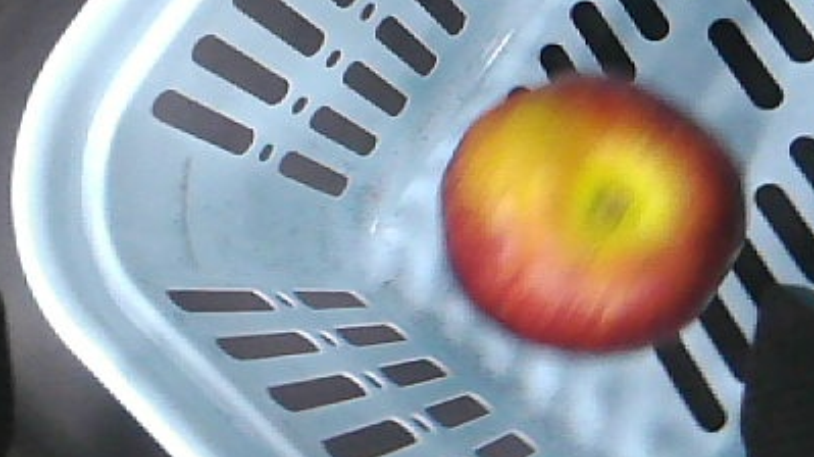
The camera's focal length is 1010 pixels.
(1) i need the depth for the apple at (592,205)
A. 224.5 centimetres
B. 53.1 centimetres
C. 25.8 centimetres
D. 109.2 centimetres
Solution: C
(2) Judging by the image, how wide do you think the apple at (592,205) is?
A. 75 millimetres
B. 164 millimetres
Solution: A
